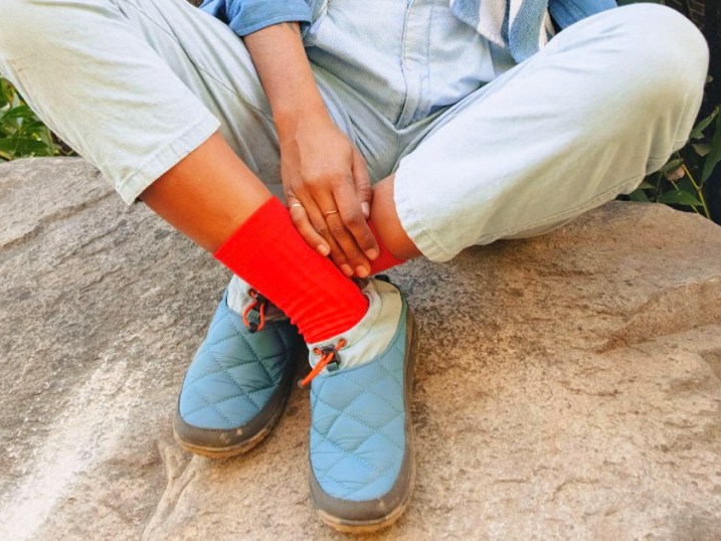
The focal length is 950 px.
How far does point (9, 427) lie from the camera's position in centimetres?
144

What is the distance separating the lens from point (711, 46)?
1720 millimetres

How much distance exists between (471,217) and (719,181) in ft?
2.97

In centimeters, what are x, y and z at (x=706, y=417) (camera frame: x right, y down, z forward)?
(44, 19, 120)

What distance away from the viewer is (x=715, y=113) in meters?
1.73

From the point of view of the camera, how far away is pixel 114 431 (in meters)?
1.38

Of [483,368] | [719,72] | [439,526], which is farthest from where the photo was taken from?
[719,72]

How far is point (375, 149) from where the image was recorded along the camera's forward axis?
138 cm

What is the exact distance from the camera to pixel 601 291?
143 centimetres

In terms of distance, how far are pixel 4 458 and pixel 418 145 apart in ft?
2.51

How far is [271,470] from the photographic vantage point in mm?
1234

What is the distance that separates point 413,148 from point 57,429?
2.23 ft

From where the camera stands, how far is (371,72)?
1.35 meters

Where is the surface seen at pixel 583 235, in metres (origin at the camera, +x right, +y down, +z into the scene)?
(0.37, -0.06, 1.56)

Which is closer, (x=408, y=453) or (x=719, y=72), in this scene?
(x=408, y=453)

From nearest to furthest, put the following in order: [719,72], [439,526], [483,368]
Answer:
[439,526] → [483,368] → [719,72]

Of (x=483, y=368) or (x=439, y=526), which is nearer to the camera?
(x=439, y=526)

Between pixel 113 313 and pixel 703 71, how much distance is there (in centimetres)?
101

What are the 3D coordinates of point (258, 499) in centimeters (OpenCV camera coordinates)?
(-13, 29, 119)

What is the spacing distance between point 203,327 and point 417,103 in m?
0.50

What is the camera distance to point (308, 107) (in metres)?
1.26

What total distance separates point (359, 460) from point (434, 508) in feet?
0.36
